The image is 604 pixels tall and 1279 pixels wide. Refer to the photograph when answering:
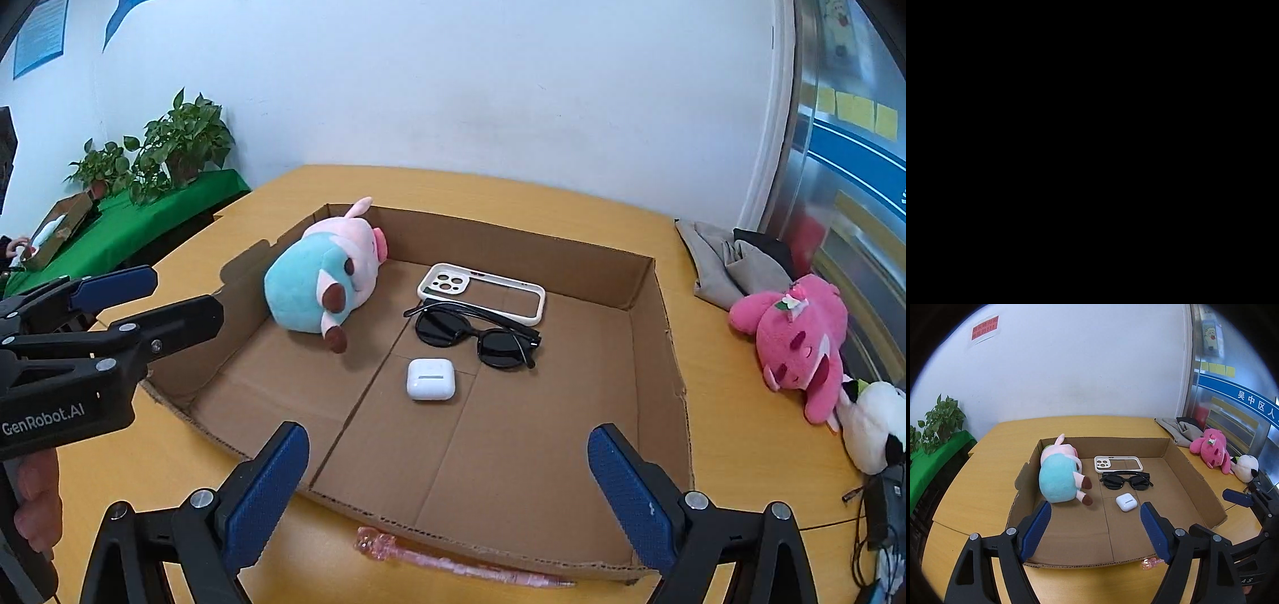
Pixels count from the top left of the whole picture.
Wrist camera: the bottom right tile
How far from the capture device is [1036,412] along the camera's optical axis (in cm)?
81.0

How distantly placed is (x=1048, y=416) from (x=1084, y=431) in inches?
13.26

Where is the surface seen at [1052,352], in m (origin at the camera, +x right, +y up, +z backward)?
(-0.241, 0.622, -0.600)

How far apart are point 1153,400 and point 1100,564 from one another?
0.96m

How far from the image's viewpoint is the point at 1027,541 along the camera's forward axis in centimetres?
6.6

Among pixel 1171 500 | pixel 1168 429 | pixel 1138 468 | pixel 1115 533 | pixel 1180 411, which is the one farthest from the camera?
pixel 1180 411

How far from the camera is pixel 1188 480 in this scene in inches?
13.72

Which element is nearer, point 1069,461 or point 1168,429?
point 1069,461

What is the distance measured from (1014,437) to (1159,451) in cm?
65.2

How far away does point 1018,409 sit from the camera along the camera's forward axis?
2.541 ft

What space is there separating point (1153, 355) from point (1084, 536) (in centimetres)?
99.1

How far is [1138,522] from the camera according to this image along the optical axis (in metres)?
0.28

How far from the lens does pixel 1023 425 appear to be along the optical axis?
2.407 ft

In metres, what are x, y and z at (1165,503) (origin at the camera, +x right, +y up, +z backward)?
(0.181, -0.106, -0.325)

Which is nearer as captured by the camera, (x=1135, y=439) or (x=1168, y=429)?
(x=1135, y=439)

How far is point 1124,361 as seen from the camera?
2.211 ft

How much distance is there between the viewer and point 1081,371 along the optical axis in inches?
27.25
